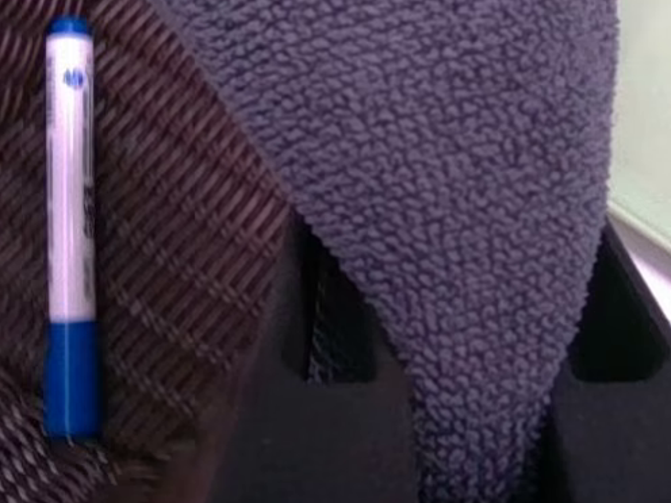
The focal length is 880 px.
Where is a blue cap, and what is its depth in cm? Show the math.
Location: (71, 364)
Edge pixels: (73, 322), (73, 438)
Apparent span = 438 - 322 = 116 px
Real span: about 4.0 cm
Distance = focal length * real span / apparent span = 880 * 4.0 / 116 = 30.3 cm
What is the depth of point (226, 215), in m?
0.316
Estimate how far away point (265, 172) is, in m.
0.317
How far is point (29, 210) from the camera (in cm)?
32.9
